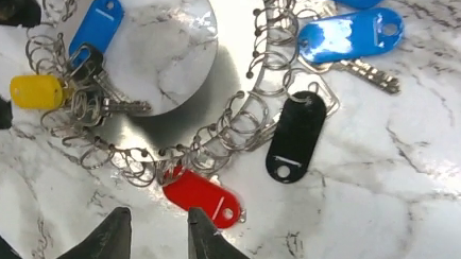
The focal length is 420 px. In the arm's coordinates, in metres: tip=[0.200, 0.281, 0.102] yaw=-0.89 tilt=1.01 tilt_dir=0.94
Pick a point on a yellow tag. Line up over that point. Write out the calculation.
Yellow tag: pixel (36, 91)
Spot straight below the gripper: (223, 211)
Error right in the image ≈ -0.116 m
Error up in the image ≈ 0.076 m
Image right, in the arm's axes = (cos(yaw), sin(yaw)) = (cos(-0.89), sin(-0.89)) = (0.629, -0.777)
Image up, in the arm's axes = (-sin(yaw), cos(yaw)) = (0.777, 0.629)
Move = error right × image right + error up × image up = -0.116 × (0.629, -0.777) + 0.076 × (0.777, 0.629) = (-0.014, 0.138) m
Goal = tip + move = (0.200, 0.281) + (-0.014, 0.138) = (0.186, 0.419) m
Length of the move = √((-0.014)² + 0.138²) = 0.139 m
Lined up to begin with (within 0.02 m)? 0.139 ≥ 0.02, so no
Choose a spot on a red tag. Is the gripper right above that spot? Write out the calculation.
Red tag: pixel (203, 197)
Spot straight below the gripper: (223, 211)
Error right in the image ≈ -0.011 m
Error up in the image ≈ 0.007 m
Image right, in the arm's axes = (cos(yaw), sin(yaw)) = (cos(-0.89), sin(-0.89)) = (0.629, -0.777)
Image up, in the arm's axes = (-sin(yaw), cos(yaw)) = (0.777, 0.629)
Move = error right × image right + error up × image up = -0.011 × (0.629, -0.777) + 0.007 × (0.777, 0.629) = (-0.001, 0.013) m
Goal = tip + move = (0.200, 0.281) + (-0.001, 0.013) = (0.199, 0.294) m
Length of the move = √((-0.001)² + 0.013²) = 0.013 m
Lined up (within 0.02 m)? 0.013 < 0.02, so yes
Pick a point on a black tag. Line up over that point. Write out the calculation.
Black tag: pixel (294, 138)
Spot straight below the gripper: (223, 211)
Error right in the image ≈ 0.039 m
Error up in the image ≈ 0.037 m
Image right, in the arm's axes = (cos(yaw), sin(yaw)) = (cos(-0.89), sin(-0.89)) = (0.629, -0.777)
Image up, in the arm's axes = (-sin(yaw), cos(yaw)) = (0.777, 0.629)
Move = error right × image right + error up × image up = 0.039 × (0.629, -0.777) + 0.037 × (0.777, 0.629) = (0.053, -0.007) m
Goal = tip + move = (0.200, 0.281) + (0.053, -0.007) = (0.253, 0.274) m
Length of the move = √(0.053² + (-0.007)²) = 0.053 m
Lined up to begin with (within 0.02 m)? 0.053 ≥ 0.02, so no
